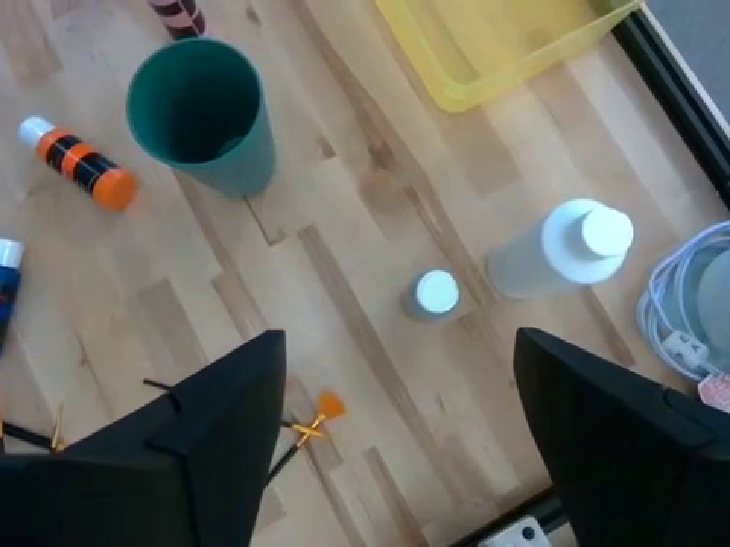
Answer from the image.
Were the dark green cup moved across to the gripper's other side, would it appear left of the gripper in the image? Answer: no
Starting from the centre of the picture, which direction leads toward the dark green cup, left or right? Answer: left
